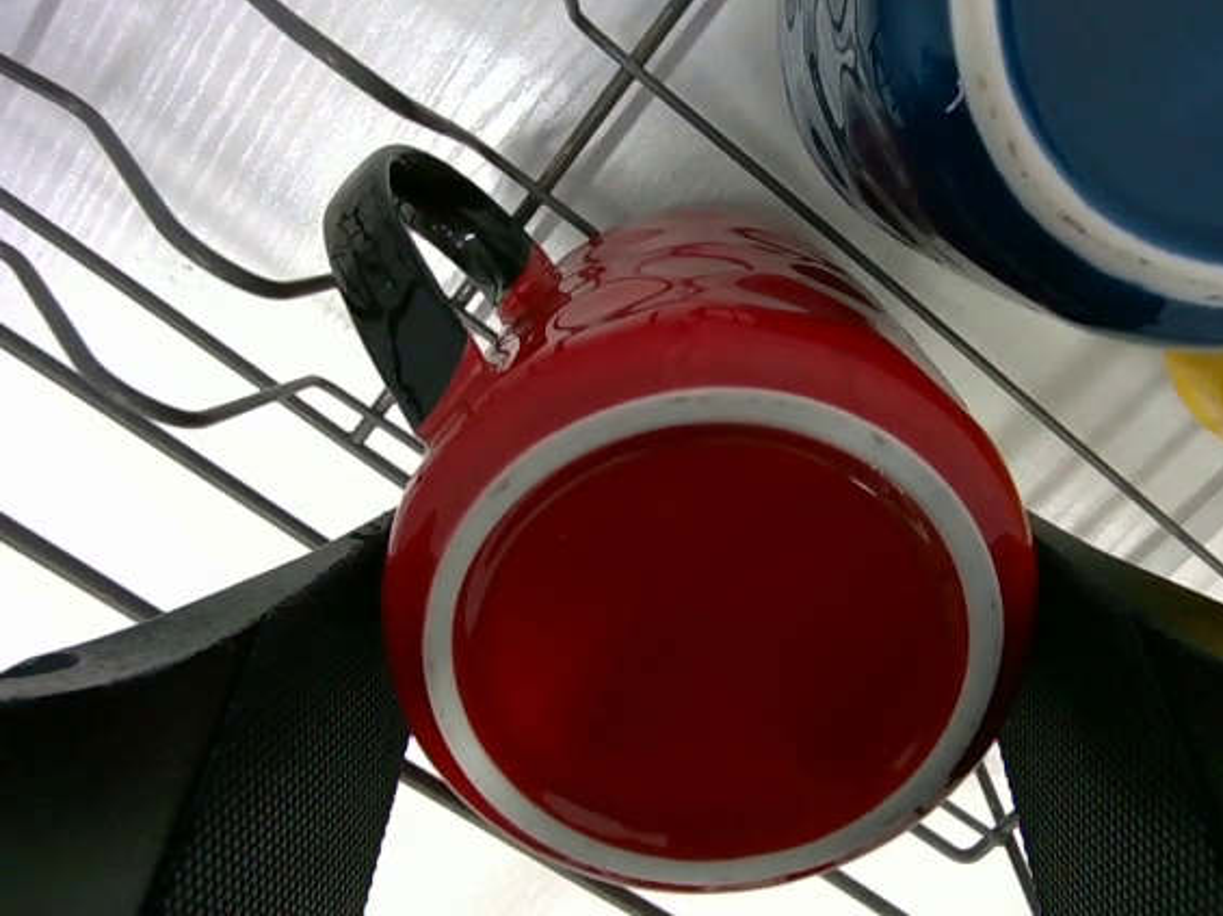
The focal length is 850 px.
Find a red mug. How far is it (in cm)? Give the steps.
Position in the image: (708, 570)
Edges: (390, 545), (993, 452)
Apparent size = √((993 - 390)² + (545 - 452)²) = 610 px
Real size ≈ 7.1 cm
Distance = focal length · real size / apparent size = 850 · 7.1 / 610 = 9.9 cm
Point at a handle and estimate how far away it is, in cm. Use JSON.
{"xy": [412, 362], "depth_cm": 11.0}
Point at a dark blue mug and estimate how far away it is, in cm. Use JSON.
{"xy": [1098, 92], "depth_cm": 8.3}
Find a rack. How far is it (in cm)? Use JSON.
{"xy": [968, 830], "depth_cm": 24.9}
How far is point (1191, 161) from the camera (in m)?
0.09
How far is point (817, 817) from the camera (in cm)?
10.9
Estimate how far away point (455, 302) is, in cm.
19.0
